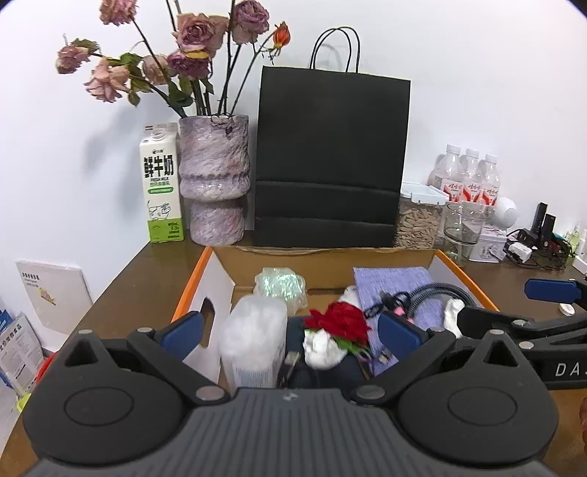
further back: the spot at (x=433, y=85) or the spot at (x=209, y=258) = the spot at (x=433, y=85)
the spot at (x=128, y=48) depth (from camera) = 41.9 cm
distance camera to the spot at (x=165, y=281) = 39.4 cm
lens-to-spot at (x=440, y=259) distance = 35.6 cm
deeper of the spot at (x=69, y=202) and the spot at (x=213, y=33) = the spot at (x=69, y=202)
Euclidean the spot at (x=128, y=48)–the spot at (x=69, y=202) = 44.4 cm
